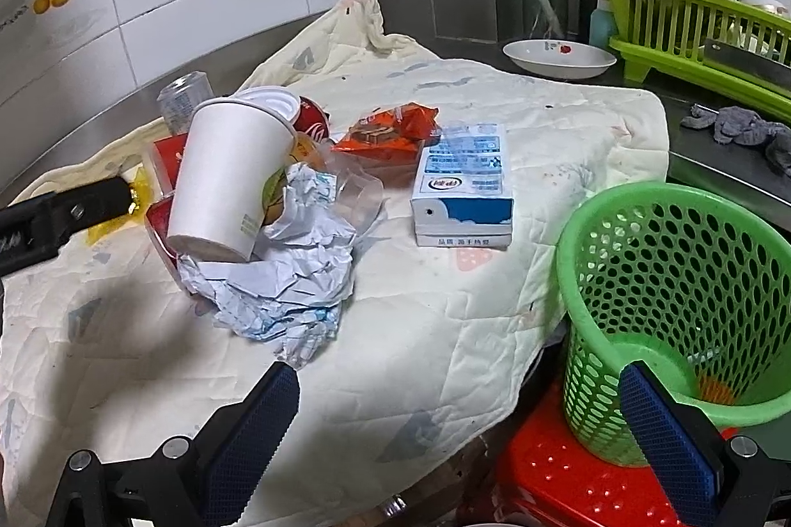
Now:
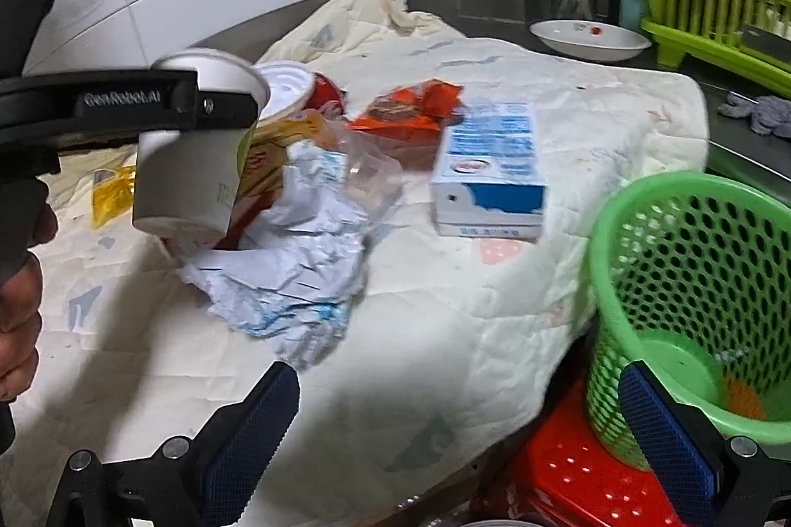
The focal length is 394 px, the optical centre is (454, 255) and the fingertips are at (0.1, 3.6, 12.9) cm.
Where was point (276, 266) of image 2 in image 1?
[274, 276]
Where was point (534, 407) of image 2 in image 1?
[510, 404]
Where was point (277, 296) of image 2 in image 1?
[275, 303]
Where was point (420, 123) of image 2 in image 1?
[399, 144]
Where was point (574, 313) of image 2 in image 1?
[545, 317]
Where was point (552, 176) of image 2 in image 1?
[520, 190]
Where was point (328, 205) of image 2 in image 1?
[321, 221]
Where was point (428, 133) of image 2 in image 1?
[406, 153]
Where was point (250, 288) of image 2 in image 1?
[252, 296]
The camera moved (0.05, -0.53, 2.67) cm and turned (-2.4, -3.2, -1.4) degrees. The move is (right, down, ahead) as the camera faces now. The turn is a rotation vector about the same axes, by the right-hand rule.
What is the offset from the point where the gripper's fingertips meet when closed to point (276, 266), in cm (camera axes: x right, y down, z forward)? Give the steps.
Same point in image 1: (274, 276)
Lens distortion: small
Without the rotation = (274, 276) rotated by (2.4, 3.2, 1.4) degrees = (300, 255)
Parallax in x = 300 - 276 = 24 px
Pixels from centre = 300 - 454 = -154 px
Depth = (focal length * move right - pixels from centre * move ahead) / parallax = (394 * 0.05 - (-154) * 2.67) / 24 = (19.7 - (-411.18)) / 24 = 430.88 / 24 = 18.0 cm
Right of the camera ~ -8.8 cm
Down from the camera ~ 0.6 cm
From the fingertips = (right, down, depth) - fingertips = (-8.8, 0.6, 18.0) - (0.1, 3.6, 12.9) = (-8.9, -3.0, 5.1) cm
Between the fingers? no
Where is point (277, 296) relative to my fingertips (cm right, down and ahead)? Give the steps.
Same point in image 1: (275, 303)
Lens distortion: small
Without the rotation = (275, 303) rotated by (2.4, 3.2, 1.4) degrees = (301, 281)
Parallax in x = 301 - 277 = 24 px
Pixels from centre = 301 - 454 = -153 px
Depth = (focal length * move right - pixels from centre * move ahead) / parallax = (394 * 0.05 - (-153) * 2.67) / 24 = (19.7 - (-408.51)) / 24 = 428.21 / 24 = 17.8 cm
Right of the camera ~ -8.7 cm
Down from the camera ~ 2.0 cm
From the fingertips = (right, down, depth) - fingertips = (-8.7, 2.0, 17.8) - (0.1, 3.6, 12.9) = (-8.8, -1.6, 4.9) cm
Between the fingers? no
